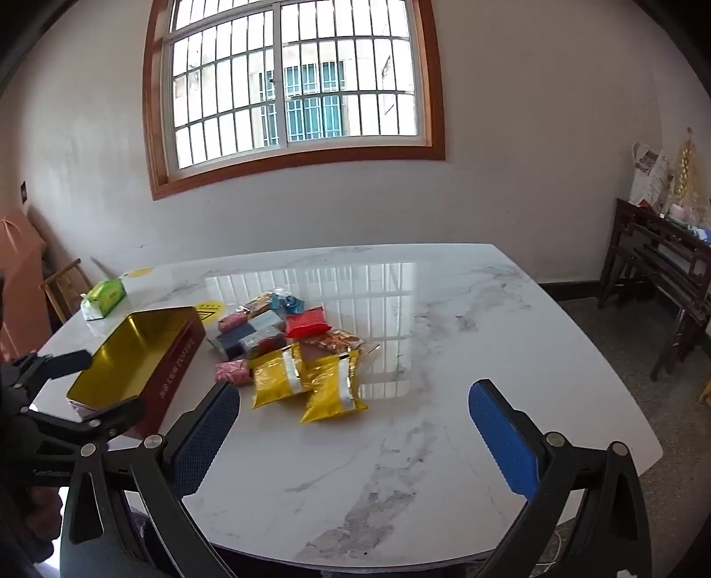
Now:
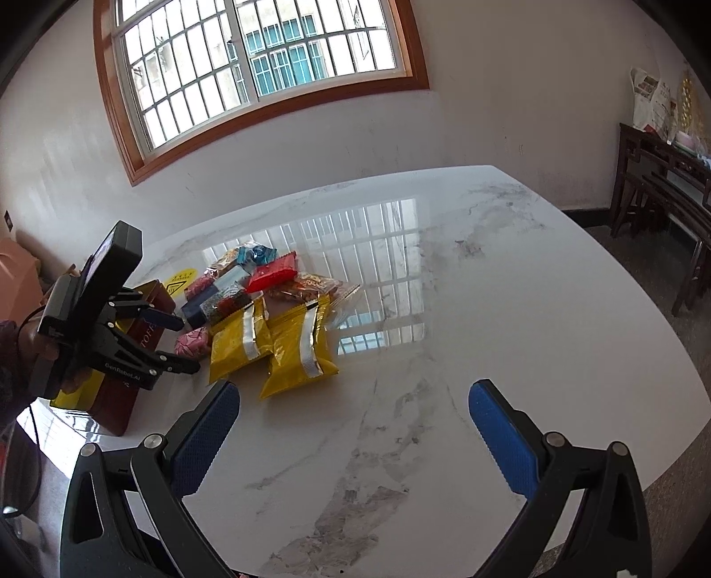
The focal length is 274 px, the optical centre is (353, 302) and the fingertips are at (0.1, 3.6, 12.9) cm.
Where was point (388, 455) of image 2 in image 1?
[401, 469]
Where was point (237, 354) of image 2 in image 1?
[282, 387]
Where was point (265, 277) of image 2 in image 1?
[303, 327]
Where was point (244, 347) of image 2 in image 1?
[289, 382]
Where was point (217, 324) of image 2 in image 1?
[257, 359]
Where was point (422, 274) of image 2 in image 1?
[429, 341]
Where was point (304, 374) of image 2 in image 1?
[341, 407]
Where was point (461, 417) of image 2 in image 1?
[454, 447]
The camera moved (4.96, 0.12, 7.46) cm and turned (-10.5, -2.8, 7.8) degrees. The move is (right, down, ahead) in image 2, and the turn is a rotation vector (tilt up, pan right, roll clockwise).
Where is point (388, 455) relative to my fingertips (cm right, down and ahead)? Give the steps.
Match in image 1: (401, 469)
Lens distortion: too large to triangulate
Depth by eye ≈ 16.3 cm
Right of the camera ≈ 2.4 cm
Down from the camera ≈ 10.3 cm
Offset = (right, down, depth) − fingertips = (2.4, 10.3, 16.3) − (0.1, 3.6, 12.9) = (2.3, 6.7, 3.4) cm
Between the fingers? no
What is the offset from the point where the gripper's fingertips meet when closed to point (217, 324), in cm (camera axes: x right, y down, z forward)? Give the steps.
Match in image 1: (257, 359)
Lens distortion: too large to triangulate
Depth by eye ≈ 28.7 cm
Right of the camera ≈ -15.5 cm
Down from the camera ≈ 2.5 cm
Offset = (right, down, depth) − fingertips = (-15.5, 2.5, 28.7) − (0.1, 3.6, 12.9) = (-15.6, -1.1, 15.8) cm
Between the fingers? no
